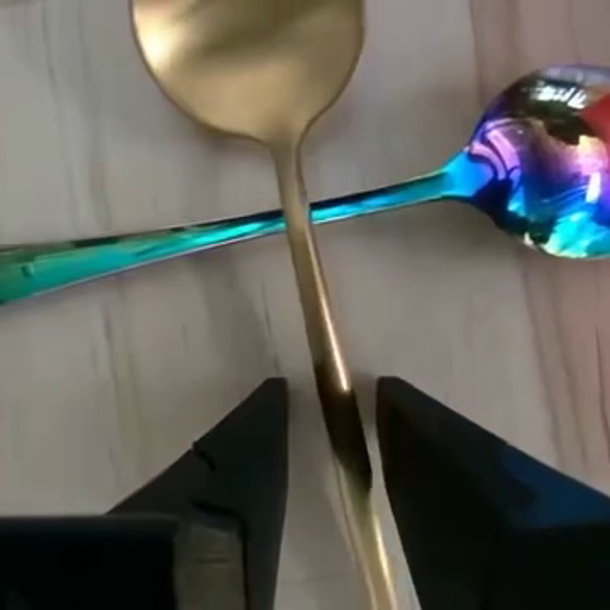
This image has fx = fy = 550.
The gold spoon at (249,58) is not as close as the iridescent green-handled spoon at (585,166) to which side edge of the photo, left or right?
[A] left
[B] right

B

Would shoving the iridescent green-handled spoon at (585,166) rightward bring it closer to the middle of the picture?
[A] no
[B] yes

A

